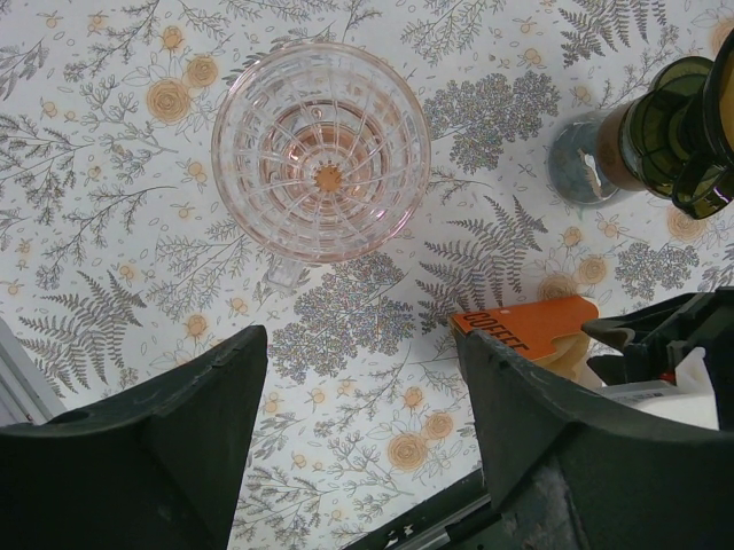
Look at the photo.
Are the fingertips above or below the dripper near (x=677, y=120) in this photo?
below
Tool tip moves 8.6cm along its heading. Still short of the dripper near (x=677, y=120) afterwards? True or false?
true
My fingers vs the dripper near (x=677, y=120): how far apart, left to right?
20.0cm to the right
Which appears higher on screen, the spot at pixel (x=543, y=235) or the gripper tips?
the spot at pixel (x=543, y=235)
